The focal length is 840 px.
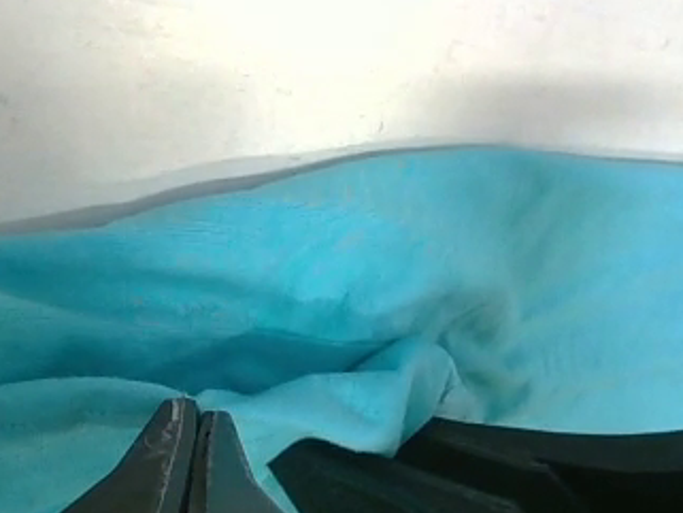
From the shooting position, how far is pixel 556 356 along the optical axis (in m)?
0.310

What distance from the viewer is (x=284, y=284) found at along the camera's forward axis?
20.1cm

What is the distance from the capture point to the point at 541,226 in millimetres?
273

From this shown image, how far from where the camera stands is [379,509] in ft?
0.651

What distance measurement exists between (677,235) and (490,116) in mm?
132

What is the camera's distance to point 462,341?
0.870ft

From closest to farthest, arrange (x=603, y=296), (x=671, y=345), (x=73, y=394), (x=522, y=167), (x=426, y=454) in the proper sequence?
(x=73, y=394), (x=426, y=454), (x=522, y=167), (x=603, y=296), (x=671, y=345)

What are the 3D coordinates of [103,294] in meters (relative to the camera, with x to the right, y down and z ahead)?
(-0.050, 0.008, 0.170)

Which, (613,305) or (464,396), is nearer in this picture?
(464,396)

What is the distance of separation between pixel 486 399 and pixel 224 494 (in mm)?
204

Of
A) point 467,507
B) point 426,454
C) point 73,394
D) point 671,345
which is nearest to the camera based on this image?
point 73,394

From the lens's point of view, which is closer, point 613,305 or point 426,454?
point 426,454

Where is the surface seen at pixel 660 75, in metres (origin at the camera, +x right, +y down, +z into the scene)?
(0.101, -0.057, 0.288)

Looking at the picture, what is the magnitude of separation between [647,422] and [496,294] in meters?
0.163

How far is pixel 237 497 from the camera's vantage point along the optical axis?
97mm

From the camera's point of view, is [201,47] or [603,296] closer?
[201,47]

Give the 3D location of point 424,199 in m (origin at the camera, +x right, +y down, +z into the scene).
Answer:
(0.021, -0.015, 0.229)

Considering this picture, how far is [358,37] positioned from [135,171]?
0.062 m

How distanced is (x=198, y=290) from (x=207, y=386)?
27mm

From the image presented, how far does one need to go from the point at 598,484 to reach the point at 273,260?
0.299 ft

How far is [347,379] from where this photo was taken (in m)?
0.207

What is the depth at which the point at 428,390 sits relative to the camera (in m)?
0.229

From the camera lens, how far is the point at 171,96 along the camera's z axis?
0.171m
